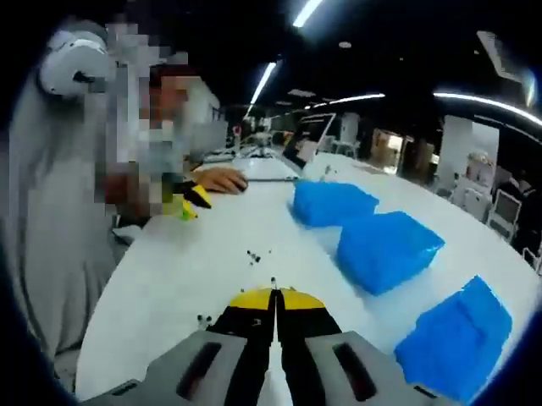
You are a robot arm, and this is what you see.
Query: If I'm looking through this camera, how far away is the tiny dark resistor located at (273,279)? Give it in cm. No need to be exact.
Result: 21 cm
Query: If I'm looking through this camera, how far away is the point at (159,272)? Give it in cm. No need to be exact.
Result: 19 cm
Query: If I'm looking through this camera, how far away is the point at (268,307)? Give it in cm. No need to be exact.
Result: 8 cm
